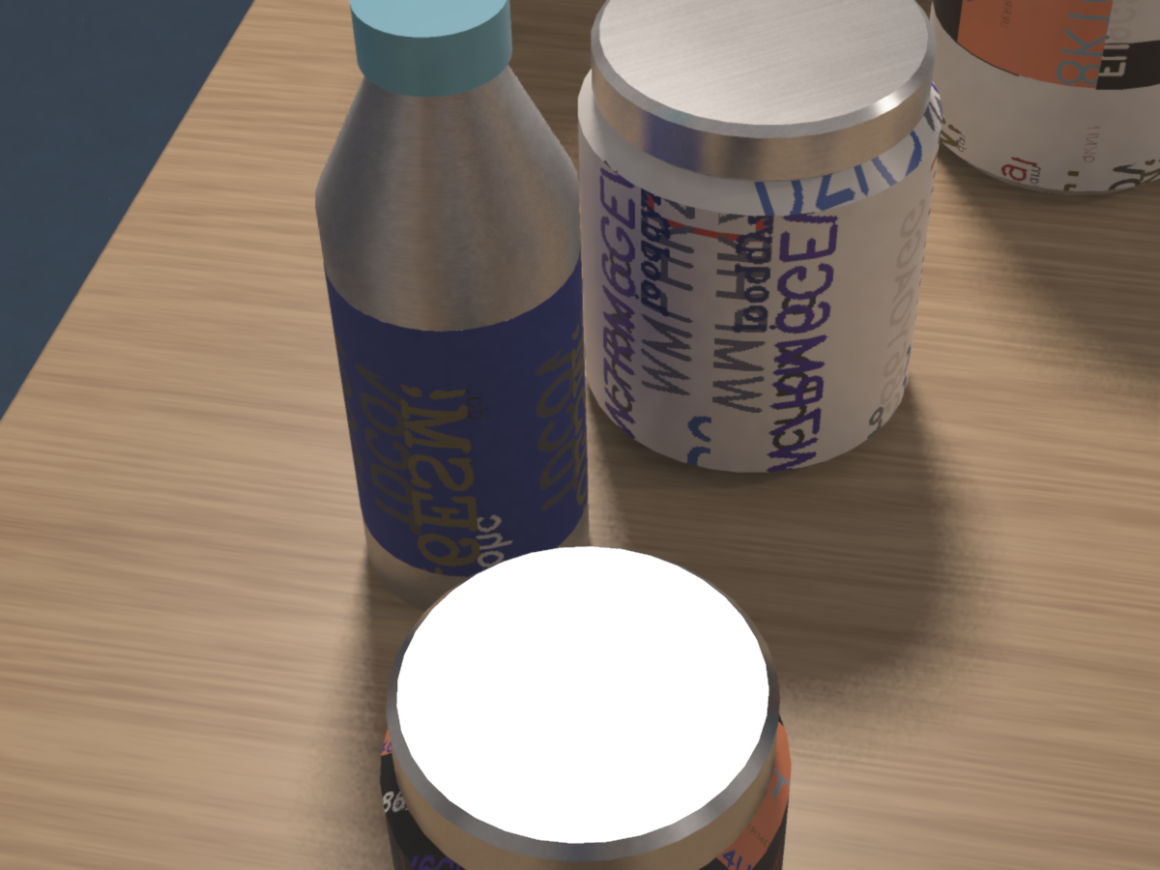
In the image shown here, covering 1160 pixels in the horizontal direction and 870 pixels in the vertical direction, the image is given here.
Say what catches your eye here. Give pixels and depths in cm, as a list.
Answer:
- bottle [454,300]: 37.4 cm

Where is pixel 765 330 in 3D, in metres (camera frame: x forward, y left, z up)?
(0.433, -0.042, 0.024)

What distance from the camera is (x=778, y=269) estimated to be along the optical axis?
1.378ft

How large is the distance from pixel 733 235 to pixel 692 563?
8.4 centimetres

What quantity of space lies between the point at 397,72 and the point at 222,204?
0.218 m

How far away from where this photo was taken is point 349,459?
18.91 inches

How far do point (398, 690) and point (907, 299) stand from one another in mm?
198

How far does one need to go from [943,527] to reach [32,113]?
70.19 inches

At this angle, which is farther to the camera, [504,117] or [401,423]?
[401,423]

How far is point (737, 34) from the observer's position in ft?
1.392

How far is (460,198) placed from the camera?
36.4 cm

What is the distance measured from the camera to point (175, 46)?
7.054 feet

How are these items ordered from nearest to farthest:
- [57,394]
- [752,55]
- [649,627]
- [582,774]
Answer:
1. [582,774]
2. [649,627]
3. [752,55]
4. [57,394]

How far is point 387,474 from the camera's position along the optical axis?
0.416m

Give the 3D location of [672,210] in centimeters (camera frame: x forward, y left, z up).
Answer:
(41.6, -2.0, 4.9)

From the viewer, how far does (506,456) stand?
0.407 metres

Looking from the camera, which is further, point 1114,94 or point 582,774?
point 1114,94

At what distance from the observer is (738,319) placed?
43.1 cm
